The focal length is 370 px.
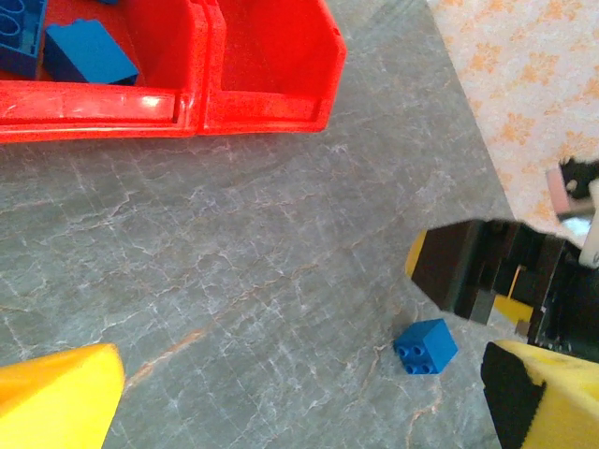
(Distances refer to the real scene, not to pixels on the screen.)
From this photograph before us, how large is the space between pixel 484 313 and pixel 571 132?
481 mm

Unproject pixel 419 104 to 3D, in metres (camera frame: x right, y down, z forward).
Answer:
(0.172, -0.167, 0.505)

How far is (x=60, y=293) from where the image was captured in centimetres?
19.1

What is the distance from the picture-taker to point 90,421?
0.083m

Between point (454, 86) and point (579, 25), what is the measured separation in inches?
6.99

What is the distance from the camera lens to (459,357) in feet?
1.212

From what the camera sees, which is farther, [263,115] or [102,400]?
[263,115]

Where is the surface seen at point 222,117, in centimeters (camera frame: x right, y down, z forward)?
(-4.8, -7.2, 24.4)

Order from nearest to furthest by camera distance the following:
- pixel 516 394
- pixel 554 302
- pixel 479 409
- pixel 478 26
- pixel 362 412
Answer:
pixel 516 394
pixel 554 302
pixel 362 412
pixel 479 409
pixel 478 26

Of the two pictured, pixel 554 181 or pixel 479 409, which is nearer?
pixel 554 181

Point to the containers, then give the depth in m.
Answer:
[186, 117], 0.226 m

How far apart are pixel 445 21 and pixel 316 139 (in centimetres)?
52.8

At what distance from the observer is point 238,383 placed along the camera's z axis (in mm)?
231

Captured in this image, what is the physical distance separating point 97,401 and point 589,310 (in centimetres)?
23.6

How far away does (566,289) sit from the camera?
0.209 metres

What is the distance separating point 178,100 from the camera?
0.219m

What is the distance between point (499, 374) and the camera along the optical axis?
8.5cm

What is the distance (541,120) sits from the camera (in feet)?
1.869
